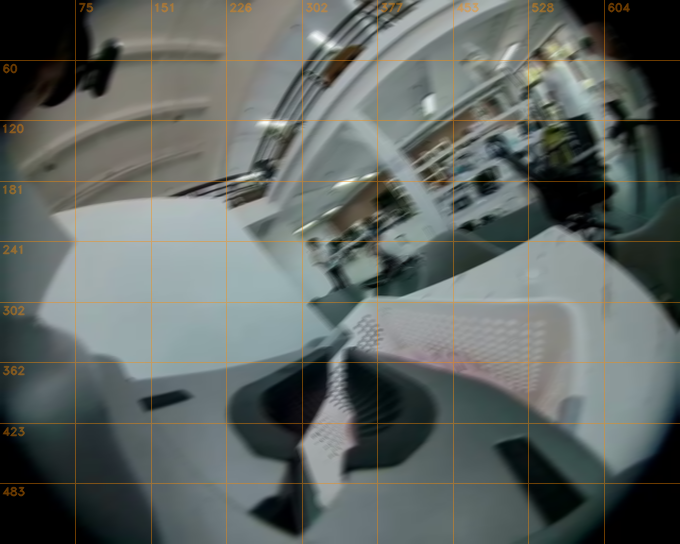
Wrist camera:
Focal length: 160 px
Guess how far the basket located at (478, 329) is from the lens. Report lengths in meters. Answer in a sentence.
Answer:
The basket located at (478, 329) sits about 0.163 m away.
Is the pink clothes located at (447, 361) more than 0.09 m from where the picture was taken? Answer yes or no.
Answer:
Yes
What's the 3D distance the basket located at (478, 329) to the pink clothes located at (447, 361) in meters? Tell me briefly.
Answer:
Approximately 0.075 m.
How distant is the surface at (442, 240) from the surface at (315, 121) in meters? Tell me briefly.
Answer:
Close to 2.555 m.
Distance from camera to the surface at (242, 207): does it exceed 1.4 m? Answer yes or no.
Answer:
Yes
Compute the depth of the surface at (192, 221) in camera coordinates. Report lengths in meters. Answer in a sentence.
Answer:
Its depth is about 0.929 m.
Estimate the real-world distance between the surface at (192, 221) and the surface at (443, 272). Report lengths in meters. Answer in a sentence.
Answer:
It comes to 1.700 m.
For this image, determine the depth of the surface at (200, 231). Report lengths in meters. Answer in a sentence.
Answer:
Its depth is about 0.949 m.
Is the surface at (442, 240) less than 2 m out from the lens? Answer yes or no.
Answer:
Yes
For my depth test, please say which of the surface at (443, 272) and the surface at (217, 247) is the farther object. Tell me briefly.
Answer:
Looks like the surface at (217, 247).
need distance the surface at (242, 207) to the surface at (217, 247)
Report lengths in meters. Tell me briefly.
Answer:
Close to 2.520 m.
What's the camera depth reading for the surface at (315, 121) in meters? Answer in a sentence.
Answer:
I'd estimate 1.907 m.
